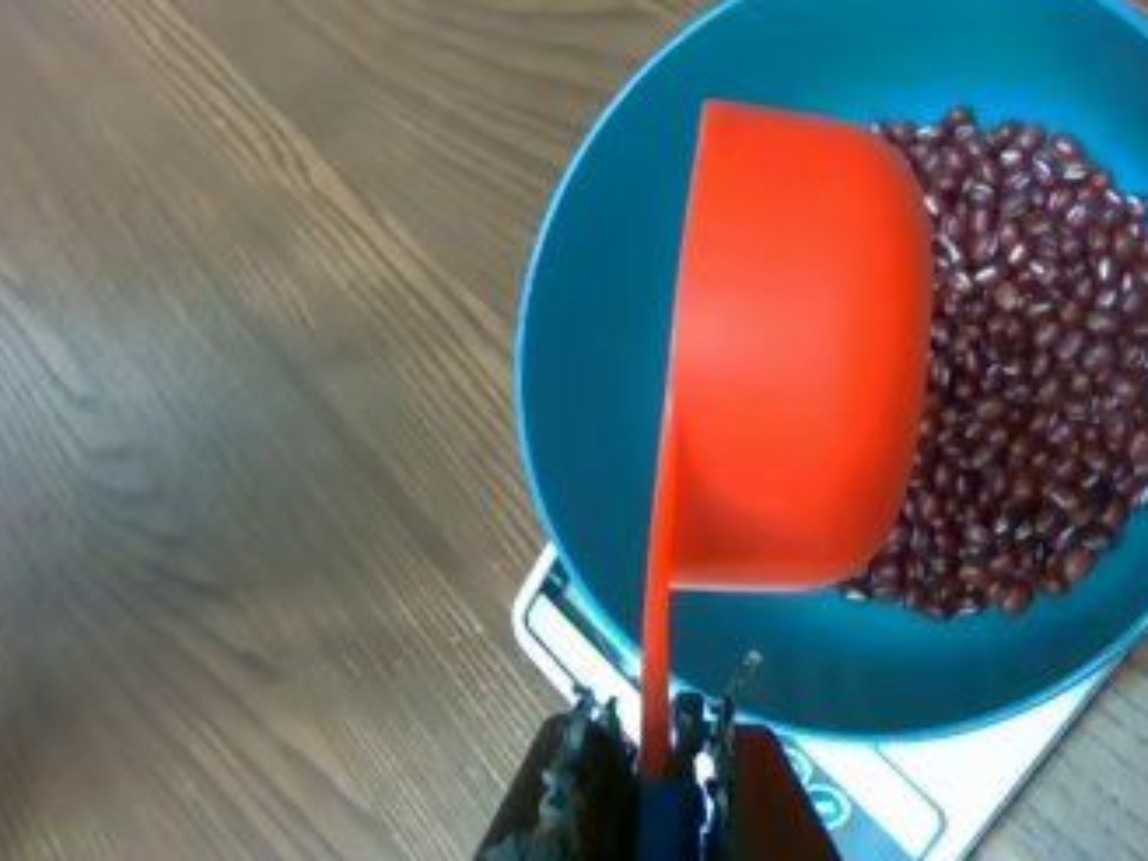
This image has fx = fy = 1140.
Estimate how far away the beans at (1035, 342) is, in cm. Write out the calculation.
Real size ≈ 11.3 cm
Edges: (1019, 609), (1049, 130)
Apparent size = √((1049 - 1019)² + (609 - 130)²) = 480 px
Distance = focal length × real size / apparent size = 1140 × 11.3 / 480 = 26.8 cm
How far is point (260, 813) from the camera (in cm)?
43.0
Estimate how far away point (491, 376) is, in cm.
41.0
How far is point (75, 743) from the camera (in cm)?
49.1
